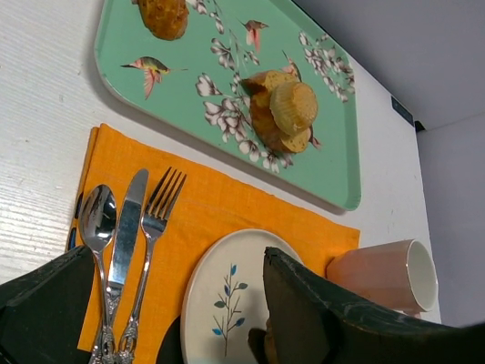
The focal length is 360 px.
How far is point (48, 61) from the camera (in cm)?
30.6
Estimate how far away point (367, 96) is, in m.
0.703
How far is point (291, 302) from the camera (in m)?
0.106
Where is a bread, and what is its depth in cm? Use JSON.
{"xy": [163, 10], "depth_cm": 36.5}
